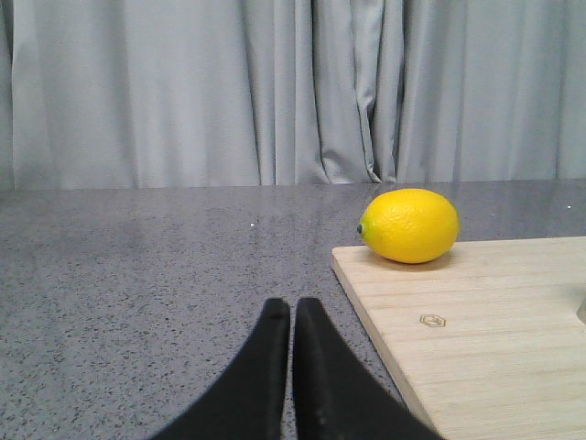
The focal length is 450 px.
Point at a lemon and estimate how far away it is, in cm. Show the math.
Position in the image: (409, 225)
Edges: (358, 225), (459, 225)
Span in the image = 459 - 358 = 101 px
True span ≈ 8.5 cm
Depth = focal length * true span / span in the image = 450 * 8.5 / 101 = 37.9 cm
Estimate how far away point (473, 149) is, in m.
0.799
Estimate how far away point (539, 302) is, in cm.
33.2
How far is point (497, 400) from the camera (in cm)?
23.4
